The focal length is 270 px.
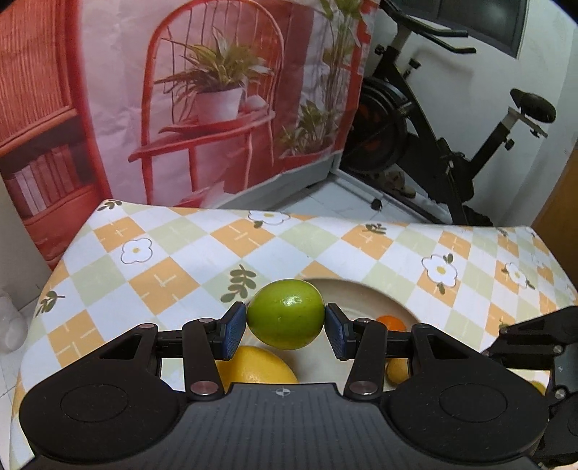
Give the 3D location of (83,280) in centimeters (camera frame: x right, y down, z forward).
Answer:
(-21.9, 3.9, 23.6)

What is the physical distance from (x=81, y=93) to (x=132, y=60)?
116 millimetres

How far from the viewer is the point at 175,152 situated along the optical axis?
0.59 meters

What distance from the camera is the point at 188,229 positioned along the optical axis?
31.5 centimetres

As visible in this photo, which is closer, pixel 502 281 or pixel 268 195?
pixel 502 281

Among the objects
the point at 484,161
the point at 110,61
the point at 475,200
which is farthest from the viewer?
the point at 475,200

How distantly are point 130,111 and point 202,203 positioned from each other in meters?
0.36

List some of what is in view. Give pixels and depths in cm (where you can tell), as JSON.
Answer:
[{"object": "printed backdrop", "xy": [217, 90], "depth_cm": 56.8}, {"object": "beige plate", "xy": [369, 293], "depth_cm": 24.3}, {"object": "exercise bike", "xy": [434, 137]}]

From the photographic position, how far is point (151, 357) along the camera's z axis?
7.4 centimetres

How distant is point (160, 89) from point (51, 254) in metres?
0.43

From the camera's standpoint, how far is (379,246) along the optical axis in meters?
0.34

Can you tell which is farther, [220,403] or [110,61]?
[110,61]

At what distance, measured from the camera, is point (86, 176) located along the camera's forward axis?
42.6 cm

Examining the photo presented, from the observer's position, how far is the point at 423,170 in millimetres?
1120

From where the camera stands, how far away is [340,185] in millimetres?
1364

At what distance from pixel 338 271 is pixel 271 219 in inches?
4.56

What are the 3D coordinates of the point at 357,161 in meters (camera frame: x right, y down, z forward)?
(0.378, -0.423, 1.307)

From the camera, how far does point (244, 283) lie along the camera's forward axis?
26.8 centimetres
